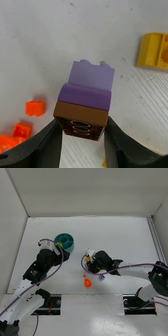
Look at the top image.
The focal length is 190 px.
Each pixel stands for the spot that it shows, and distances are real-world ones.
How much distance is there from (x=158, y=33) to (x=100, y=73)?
0.245 feet

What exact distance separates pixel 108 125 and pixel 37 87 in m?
0.114

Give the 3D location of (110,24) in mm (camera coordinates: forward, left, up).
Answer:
(197, -27, 61)

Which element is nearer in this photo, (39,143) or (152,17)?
(39,143)

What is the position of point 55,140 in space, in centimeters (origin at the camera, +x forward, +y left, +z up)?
(10.9, 1.7, -3.3)

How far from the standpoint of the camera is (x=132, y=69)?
0.193 meters

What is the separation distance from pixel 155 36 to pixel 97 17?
63mm

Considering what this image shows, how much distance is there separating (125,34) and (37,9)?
9.9cm

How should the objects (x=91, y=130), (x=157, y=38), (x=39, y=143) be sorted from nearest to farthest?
(x=39, y=143) < (x=91, y=130) < (x=157, y=38)

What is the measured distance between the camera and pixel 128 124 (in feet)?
0.629

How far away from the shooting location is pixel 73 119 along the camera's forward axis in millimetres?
110

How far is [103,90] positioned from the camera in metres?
0.126

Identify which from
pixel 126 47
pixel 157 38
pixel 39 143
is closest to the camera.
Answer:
pixel 39 143

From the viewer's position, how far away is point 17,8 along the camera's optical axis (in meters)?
0.212

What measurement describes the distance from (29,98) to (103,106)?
0.390 ft

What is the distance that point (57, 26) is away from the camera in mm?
205

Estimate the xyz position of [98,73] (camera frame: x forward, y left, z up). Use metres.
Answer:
(0.138, -0.011, 0.007)

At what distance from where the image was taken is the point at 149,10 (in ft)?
0.630

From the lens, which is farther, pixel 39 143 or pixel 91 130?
pixel 91 130

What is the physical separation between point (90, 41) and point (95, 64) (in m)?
0.024

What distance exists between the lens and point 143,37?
0.611ft

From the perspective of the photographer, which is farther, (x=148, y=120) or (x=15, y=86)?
(x=15, y=86)

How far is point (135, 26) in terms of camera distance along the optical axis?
7.62 inches
